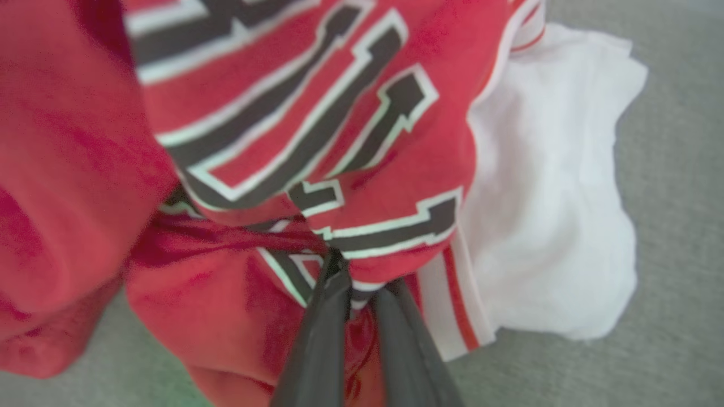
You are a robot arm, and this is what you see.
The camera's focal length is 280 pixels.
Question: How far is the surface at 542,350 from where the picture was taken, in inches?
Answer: 3.8 inches

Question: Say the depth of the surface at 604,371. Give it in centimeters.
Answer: 9.2 centimeters

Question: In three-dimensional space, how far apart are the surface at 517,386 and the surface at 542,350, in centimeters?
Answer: 1.6 centimeters

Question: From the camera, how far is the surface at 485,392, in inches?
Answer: 3.6 inches

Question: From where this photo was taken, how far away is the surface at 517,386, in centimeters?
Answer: 9.3 centimeters

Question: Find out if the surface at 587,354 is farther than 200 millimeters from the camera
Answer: nope

